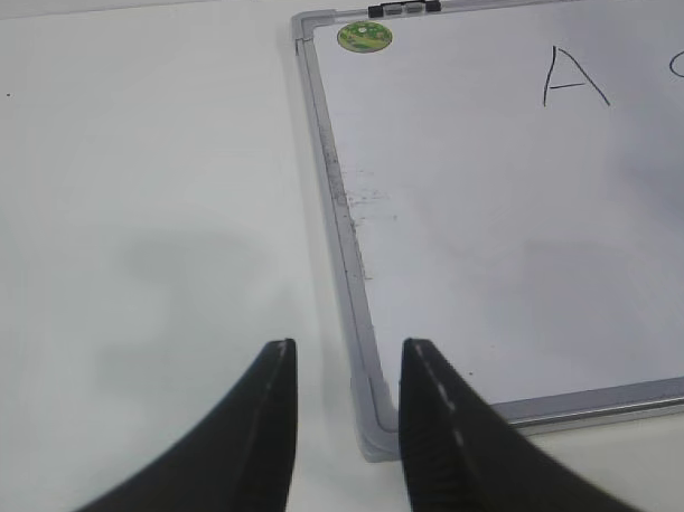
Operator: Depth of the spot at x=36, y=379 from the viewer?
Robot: ~33.4cm.
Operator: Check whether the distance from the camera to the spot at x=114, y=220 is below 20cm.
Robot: No.
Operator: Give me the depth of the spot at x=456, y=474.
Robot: ~7.3cm.
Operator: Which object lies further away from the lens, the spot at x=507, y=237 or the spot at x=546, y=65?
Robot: The spot at x=546, y=65.
